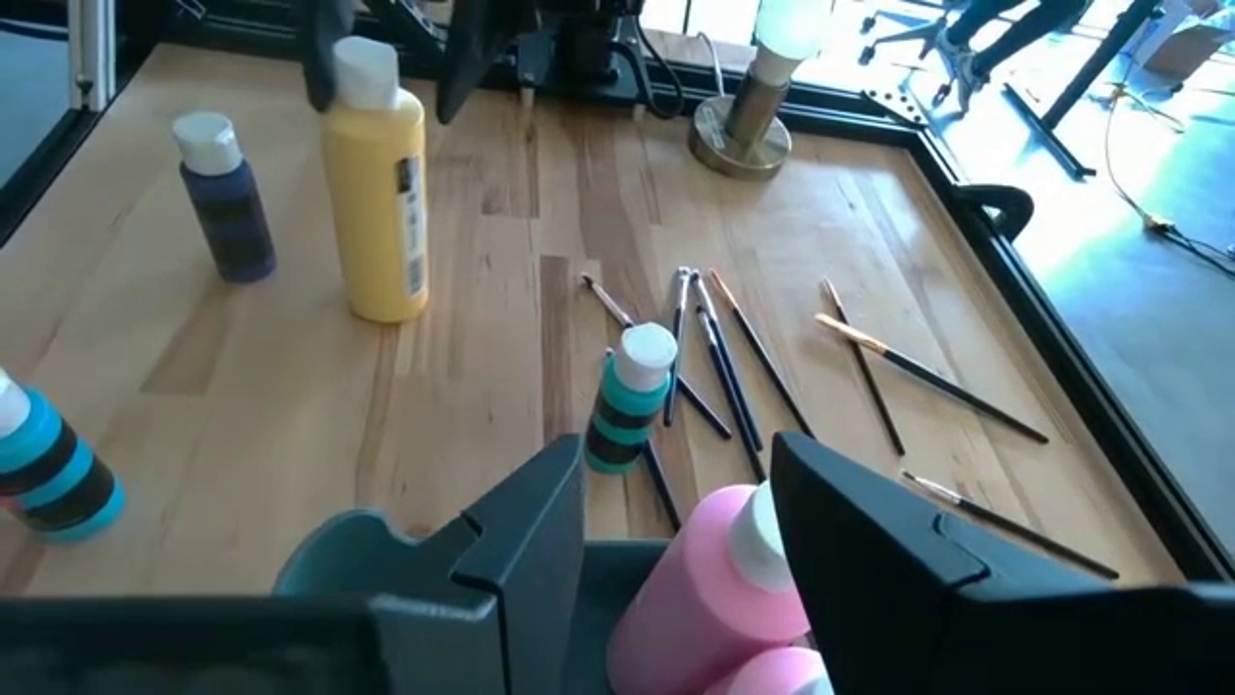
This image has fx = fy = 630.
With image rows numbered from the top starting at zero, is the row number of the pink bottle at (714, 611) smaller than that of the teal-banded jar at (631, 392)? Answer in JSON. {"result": "no"}
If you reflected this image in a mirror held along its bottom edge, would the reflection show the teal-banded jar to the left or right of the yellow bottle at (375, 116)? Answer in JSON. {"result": "right"}
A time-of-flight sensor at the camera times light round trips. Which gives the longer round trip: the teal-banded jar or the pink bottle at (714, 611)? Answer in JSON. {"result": "the teal-banded jar"}
